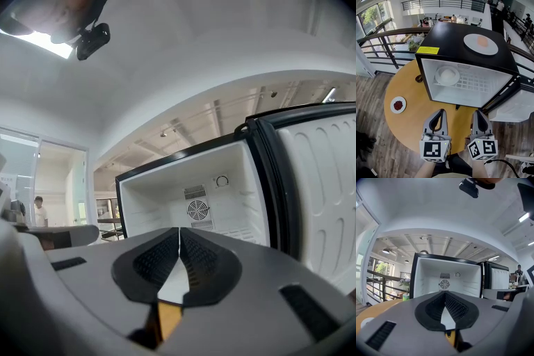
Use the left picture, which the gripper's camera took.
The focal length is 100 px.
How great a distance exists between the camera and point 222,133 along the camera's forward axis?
4.082m

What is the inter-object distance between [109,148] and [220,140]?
1.969 meters

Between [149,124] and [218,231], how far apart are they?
1416mm

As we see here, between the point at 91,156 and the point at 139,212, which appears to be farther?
the point at 91,156

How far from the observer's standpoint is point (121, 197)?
31.4cm

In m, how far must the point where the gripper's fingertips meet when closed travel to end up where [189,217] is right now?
0.343

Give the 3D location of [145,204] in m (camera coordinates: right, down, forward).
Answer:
(-0.127, 0.106, 0.399)

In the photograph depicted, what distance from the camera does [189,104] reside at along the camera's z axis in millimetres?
1084

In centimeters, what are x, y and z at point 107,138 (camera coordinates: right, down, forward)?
(-133.5, -73.9, 170.9)

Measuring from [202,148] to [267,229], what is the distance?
21.4cm

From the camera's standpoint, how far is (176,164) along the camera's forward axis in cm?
24.7

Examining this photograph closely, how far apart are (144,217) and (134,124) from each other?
1446mm

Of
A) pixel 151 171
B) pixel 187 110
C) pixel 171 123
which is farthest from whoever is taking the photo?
pixel 171 123

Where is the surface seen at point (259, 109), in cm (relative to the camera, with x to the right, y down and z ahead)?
(274.6, -230.7, 262.0)

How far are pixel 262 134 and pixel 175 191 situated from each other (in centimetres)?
38.5

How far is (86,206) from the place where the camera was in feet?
4.781

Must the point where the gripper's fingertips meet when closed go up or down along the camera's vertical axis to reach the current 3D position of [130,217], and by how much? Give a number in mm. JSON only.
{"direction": "down", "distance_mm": 78}

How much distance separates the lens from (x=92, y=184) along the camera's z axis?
1.651 metres

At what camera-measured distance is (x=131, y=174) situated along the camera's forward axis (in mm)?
301

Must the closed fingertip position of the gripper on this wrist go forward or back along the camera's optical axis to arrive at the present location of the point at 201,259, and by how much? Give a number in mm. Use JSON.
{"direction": "back", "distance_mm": 35}

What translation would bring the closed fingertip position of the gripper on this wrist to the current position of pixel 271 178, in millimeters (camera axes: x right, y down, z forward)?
(151, -51, 25)

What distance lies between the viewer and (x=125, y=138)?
1.442 metres

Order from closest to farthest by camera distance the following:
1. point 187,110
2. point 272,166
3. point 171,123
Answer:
1. point 272,166
2. point 187,110
3. point 171,123

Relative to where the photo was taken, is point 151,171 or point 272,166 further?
point 151,171

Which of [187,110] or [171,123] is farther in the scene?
[171,123]

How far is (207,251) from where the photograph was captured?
0.217 feet

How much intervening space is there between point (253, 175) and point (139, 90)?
6.965 feet
